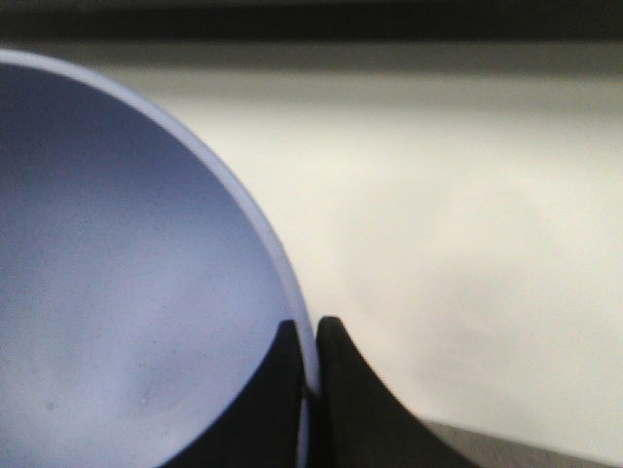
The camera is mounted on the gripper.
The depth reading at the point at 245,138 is 34.0 centimetres.
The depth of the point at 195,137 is 12.6 centimetres.
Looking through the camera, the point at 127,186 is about 13.7 centimetres away.
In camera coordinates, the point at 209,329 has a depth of 14.2 centimetres.
